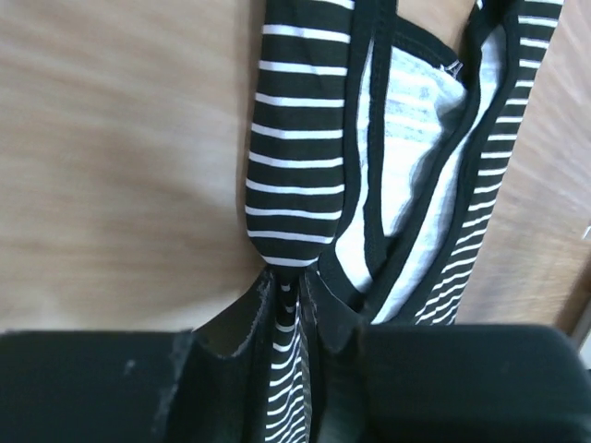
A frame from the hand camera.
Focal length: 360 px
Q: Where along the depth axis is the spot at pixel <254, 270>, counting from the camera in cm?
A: About 14.8 cm
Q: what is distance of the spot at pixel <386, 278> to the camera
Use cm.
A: About 18.5 cm
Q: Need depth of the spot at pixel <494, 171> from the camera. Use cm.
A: About 20.5 cm
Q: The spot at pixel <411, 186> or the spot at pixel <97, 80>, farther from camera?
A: The spot at pixel <411, 186>
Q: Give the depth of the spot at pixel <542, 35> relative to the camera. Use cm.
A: About 17.9 cm
